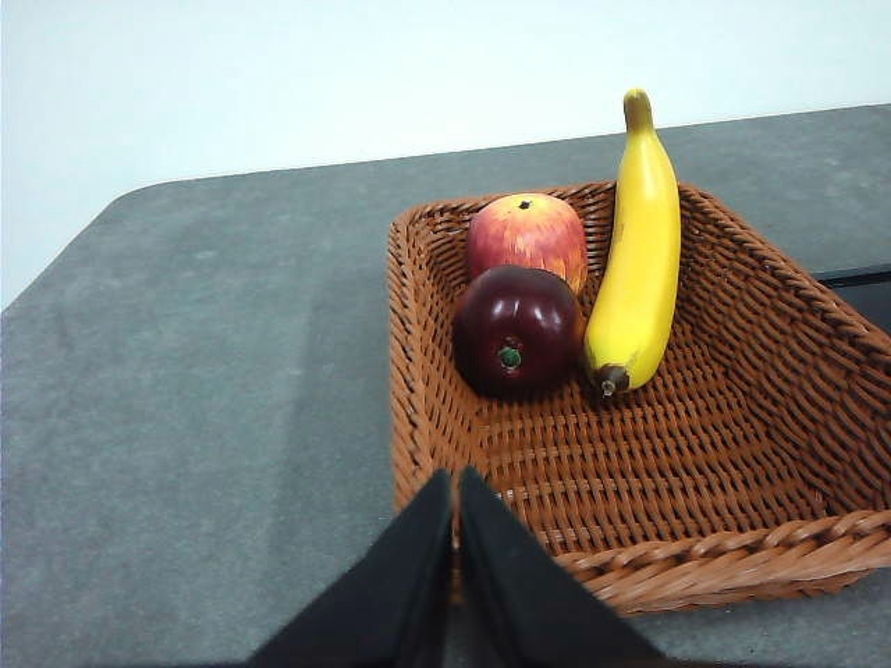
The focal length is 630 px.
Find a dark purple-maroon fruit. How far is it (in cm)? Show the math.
Location: (518, 326)
Opposite edges: (452, 323), (581, 341)
Apparent size = √((581 − 452)² + (341 − 323)²) = 130 px
Real size ≈ 6.2 cm
Depth = focal length × real size ÷ apparent size = 630 × 6.2 ÷ 130 = 30.0 cm
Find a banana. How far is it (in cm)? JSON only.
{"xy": [629, 326], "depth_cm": 29.6}
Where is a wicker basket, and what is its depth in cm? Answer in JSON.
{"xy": [731, 480], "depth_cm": 26.6}
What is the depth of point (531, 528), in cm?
25.5
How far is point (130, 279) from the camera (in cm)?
49.3
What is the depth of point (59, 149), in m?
0.655
